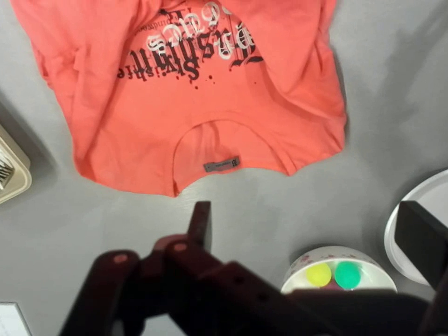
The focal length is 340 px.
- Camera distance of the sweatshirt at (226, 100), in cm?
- 46.2cm.
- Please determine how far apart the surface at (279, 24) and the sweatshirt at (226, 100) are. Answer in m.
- 0.119m.
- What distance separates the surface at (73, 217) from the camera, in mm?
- 581mm.
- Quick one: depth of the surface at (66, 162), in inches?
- 21.0in.
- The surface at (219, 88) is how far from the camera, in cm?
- 45.5cm.
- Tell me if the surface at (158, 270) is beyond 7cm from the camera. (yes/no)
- Yes.
